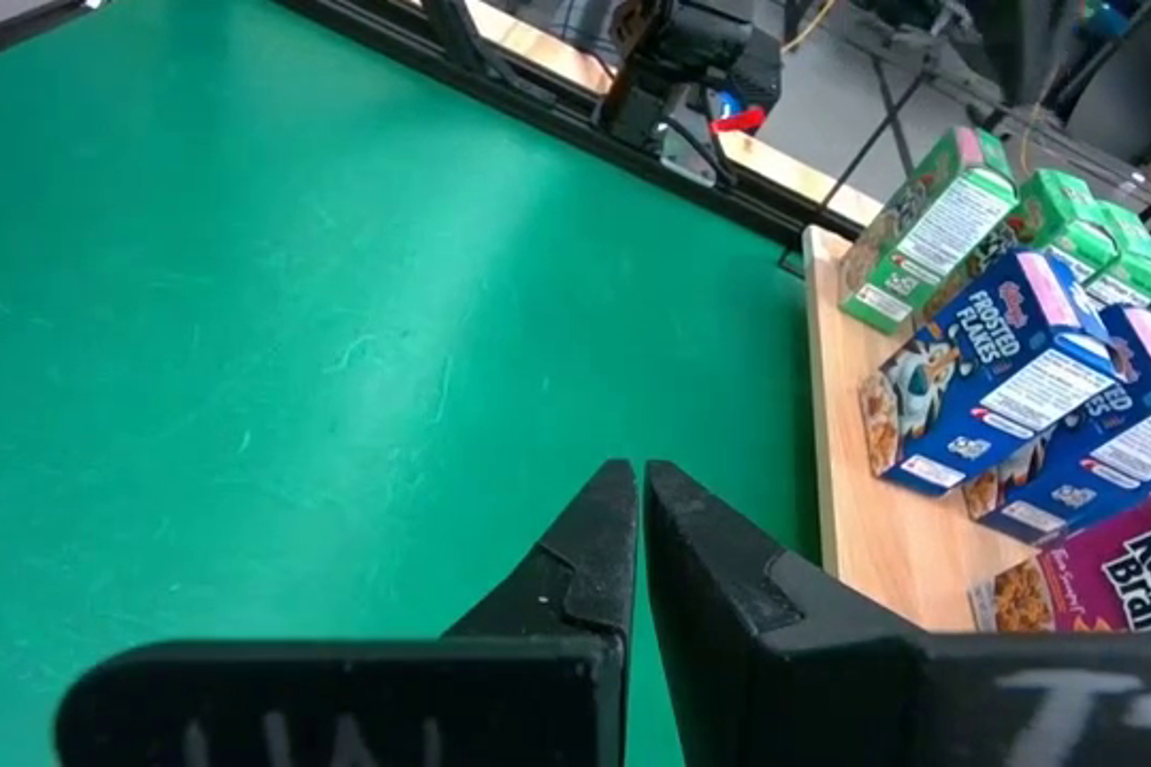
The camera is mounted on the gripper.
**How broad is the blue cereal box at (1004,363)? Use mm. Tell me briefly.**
To grasp the blue cereal box at (1004,363), the gripper must open about 80 millimetres.

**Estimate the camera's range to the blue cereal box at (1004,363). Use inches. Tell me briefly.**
The range from the camera to the blue cereal box at (1004,363) is 12.7 inches.

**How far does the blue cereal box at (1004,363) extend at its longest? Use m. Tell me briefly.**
The longest side of the blue cereal box at (1004,363) is approximately 0.128 metres.

